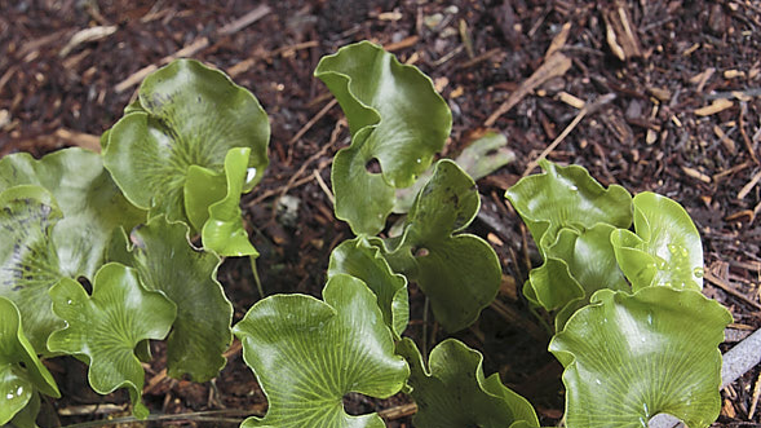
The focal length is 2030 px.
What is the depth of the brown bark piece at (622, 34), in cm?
76.7
